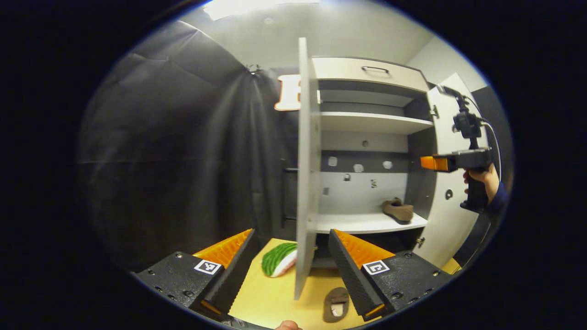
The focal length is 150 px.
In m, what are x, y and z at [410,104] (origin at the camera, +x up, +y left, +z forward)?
(0.371, -0.599, 0.506)

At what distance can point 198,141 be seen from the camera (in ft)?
1.53

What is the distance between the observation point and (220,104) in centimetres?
56.3

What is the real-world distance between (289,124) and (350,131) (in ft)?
1.20

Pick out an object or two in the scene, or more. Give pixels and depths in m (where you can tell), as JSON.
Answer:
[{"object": "shoe cabinet", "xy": [372, 123], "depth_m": 0.547}, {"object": "yellow worktop", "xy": [271, 298]}, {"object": "brown shoe", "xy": [336, 305]}]

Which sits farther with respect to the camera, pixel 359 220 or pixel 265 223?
pixel 265 223

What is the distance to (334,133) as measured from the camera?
731 millimetres

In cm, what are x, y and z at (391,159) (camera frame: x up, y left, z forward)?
(5.6, -53.4, 67.8)

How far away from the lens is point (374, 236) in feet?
2.07

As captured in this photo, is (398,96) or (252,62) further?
(252,62)

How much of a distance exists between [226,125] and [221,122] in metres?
0.04

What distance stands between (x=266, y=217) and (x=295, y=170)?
415 millimetres

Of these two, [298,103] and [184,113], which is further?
[298,103]

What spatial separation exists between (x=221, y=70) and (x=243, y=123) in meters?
0.38

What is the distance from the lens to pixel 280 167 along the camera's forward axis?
907mm

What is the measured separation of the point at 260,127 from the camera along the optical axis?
35.13 inches

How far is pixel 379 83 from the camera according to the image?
409 millimetres

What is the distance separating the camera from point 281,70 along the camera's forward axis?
2.691 ft
